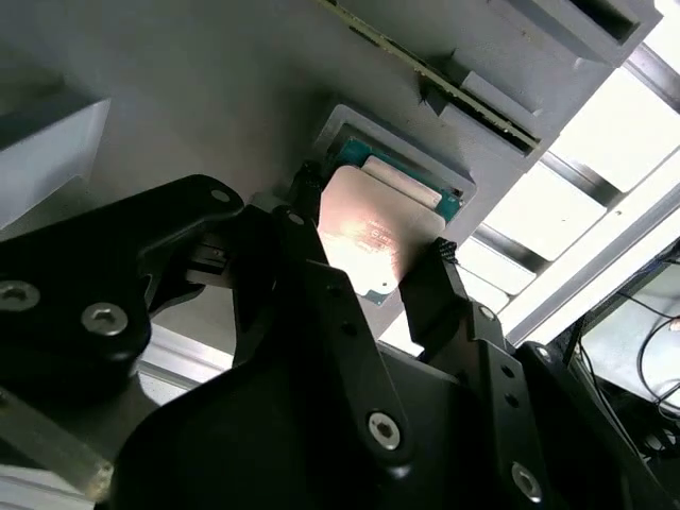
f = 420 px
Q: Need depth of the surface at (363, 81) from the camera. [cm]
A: 13.9
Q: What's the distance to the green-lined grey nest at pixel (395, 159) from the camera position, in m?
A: 0.141
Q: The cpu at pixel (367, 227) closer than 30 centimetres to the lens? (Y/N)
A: Y.
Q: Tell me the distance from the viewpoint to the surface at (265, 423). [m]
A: 0.064
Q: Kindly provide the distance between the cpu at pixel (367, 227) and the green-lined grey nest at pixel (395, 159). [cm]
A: 2.5
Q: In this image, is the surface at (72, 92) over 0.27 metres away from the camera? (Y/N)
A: N.
